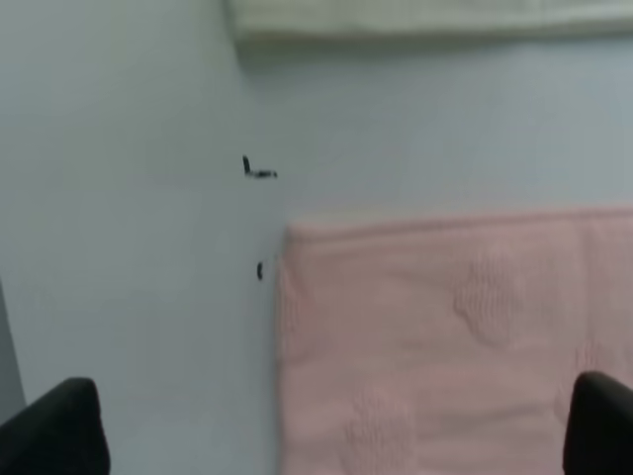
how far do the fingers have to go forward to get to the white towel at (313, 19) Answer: 5.1in.
